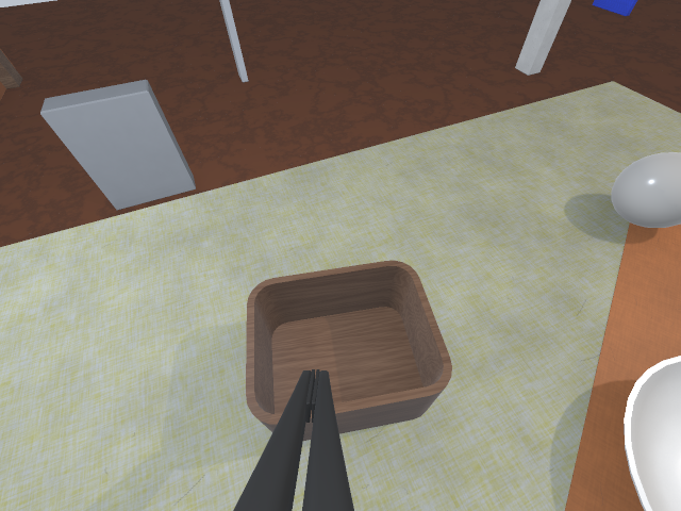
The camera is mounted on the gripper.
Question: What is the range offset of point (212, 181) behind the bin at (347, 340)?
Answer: 1.070 m behind.

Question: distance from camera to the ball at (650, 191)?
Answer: Close to 0.271 m.

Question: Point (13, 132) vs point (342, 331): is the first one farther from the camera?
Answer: Yes

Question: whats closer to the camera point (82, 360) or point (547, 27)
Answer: The closer one is point (82, 360).

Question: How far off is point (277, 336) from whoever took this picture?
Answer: Around 0.247 m.

